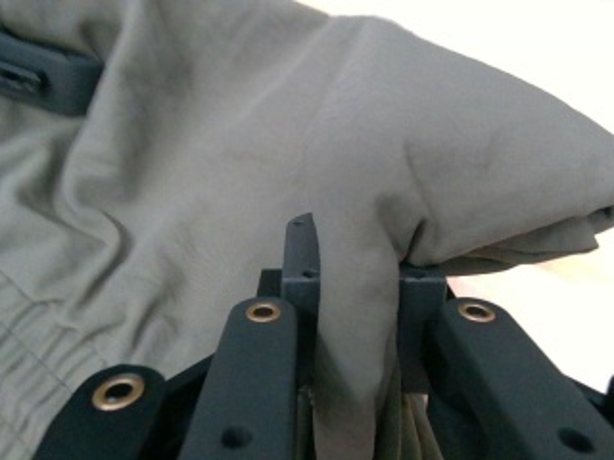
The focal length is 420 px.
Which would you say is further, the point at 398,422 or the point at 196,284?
the point at 196,284

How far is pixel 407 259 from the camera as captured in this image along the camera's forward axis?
89 mm

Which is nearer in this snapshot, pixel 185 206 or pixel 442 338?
pixel 442 338

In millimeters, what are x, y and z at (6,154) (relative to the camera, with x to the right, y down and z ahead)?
(-115, -29, 159)

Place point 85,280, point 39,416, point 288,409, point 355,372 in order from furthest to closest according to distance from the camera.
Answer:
point 85,280 > point 39,416 > point 355,372 > point 288,409

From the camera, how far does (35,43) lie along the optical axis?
0.15m

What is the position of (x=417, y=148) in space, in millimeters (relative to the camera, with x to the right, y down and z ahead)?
(22, -16, 84)

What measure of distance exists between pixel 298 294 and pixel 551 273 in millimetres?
137

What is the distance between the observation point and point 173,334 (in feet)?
0.45

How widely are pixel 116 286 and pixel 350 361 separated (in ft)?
0.35

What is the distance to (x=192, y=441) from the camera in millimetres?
47

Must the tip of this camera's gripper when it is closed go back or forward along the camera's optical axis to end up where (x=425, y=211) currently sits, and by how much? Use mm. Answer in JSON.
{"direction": "back", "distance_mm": 27}

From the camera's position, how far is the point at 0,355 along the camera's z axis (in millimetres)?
141

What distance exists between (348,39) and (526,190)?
8.3 centimetres

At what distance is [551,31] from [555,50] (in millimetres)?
18

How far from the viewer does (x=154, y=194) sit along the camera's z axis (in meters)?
0.17

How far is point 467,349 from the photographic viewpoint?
63 millimetres

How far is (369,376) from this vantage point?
0.08 meters

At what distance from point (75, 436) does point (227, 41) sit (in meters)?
0.15

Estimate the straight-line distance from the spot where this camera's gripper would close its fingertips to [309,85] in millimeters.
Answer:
66

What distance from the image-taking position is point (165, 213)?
16.6 centimetres

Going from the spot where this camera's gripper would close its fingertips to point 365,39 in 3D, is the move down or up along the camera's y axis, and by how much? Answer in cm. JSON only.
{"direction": "up", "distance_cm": 6.2}

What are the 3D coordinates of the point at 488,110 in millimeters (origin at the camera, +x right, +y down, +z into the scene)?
(39, -26, 90)

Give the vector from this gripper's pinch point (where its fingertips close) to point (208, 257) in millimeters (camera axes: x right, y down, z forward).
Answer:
(-46, 4, 46)

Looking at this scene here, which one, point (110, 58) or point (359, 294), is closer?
point (359, 294)

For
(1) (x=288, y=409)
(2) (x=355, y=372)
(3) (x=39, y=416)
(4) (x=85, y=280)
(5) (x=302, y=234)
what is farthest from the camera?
(4) (x=85, y=280)

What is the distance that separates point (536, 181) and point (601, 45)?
22.1cm
